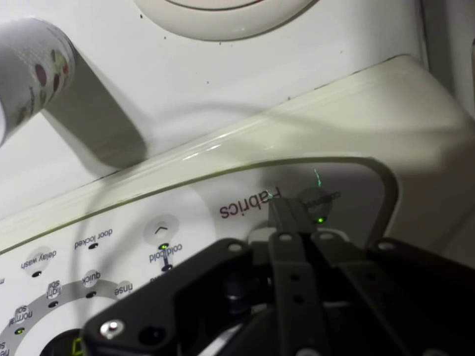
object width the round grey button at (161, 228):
20 millimeters
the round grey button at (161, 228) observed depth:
195 millimeters
